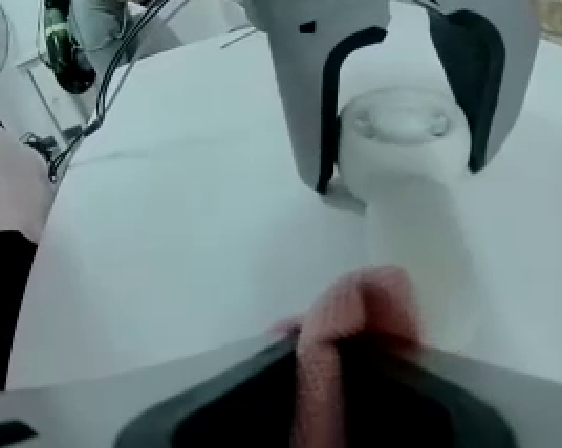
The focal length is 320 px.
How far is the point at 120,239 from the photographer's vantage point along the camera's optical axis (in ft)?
0.620

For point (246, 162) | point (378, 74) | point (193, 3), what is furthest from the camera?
point (193, 3)

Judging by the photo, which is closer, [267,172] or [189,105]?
[267,172]

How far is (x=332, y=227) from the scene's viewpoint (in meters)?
0.162

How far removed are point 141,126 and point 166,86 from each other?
0.103 metres

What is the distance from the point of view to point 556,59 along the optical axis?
25.4cm

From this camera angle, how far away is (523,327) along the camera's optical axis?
0.333 feet

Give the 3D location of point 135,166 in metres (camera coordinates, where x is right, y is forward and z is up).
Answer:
(-0.120, 0.249, 0.044)

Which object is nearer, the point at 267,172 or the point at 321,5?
the point at 321,5

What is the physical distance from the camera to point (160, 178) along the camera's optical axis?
22.7 cm

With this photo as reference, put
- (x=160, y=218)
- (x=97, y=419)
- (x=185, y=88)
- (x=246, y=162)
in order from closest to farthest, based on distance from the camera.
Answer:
(x=97, y=419) < (x=160, y=218) < (x=246, y=162) < (x=185, y=88)

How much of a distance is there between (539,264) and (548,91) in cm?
21.2

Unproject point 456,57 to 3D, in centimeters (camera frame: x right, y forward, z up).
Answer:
(9.1, 13.5, 8.6)

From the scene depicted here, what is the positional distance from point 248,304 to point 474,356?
0.308ft

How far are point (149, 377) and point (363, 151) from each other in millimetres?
145

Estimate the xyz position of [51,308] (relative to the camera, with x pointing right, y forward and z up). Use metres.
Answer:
(-0.128, 0.160, -0.050)

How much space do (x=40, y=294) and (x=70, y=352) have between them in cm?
5.5

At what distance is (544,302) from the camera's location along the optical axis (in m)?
0.105

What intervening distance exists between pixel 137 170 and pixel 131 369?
16.2 centimetres

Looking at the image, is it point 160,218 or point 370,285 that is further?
point 160,218

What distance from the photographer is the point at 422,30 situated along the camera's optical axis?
37.9 cm

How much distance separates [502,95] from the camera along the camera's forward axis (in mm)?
120

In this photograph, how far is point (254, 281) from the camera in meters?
0.149
